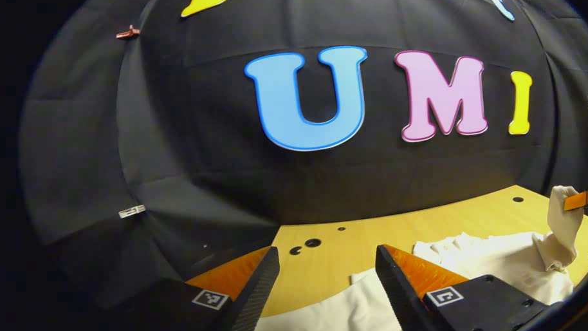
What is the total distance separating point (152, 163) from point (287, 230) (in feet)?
1.73

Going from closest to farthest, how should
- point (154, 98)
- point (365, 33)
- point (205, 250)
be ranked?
point (365, 33)
point (154, 98)
point (205, 250)

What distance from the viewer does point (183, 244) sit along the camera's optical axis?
1.915 feet

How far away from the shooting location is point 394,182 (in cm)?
60.2

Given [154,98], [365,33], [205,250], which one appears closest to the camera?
[365,33]

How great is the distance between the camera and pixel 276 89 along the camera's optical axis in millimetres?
518

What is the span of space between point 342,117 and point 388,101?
0.477 ft

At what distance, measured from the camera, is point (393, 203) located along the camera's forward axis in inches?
24.70

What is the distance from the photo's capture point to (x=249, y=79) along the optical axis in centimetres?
51.7

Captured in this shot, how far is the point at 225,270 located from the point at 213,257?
66.7cm

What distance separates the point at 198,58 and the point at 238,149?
0.35 meters

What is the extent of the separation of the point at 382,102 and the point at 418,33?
1.007ft

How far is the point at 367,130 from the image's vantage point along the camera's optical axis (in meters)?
0.55

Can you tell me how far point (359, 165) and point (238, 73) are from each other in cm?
47.1

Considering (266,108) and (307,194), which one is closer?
(266,108)

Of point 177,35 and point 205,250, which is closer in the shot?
point 177,35

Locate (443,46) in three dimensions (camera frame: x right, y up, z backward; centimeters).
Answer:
(46.1, 43.7, -41.9)

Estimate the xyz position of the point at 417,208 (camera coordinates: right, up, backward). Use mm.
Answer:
(437, -182, -632)

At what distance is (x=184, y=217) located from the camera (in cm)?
60.2

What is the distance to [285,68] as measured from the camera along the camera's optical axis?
0.50 meters

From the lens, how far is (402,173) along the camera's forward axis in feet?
1.93

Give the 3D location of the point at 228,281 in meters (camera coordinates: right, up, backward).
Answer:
(-0.037, -0.070, -0.090)
